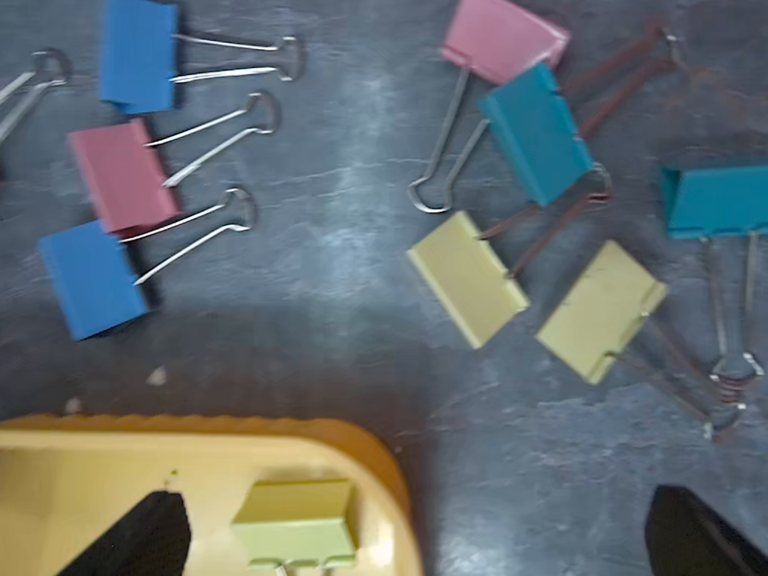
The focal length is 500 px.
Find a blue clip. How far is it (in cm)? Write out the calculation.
Position in the image: (529, 114)
Edges: (511, 80), (566, 190)
Span in the image = sqrt((566 - 511)^2 + (190 - 80)^2) = 123 px
Physical span ≈ 5.2 cm
Depth = focal length * physical span / span in the image = 500 * 5.2 / 123 = 21.1 cm
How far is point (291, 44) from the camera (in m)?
0.260
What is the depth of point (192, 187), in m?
0.262
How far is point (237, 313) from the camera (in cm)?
25.5
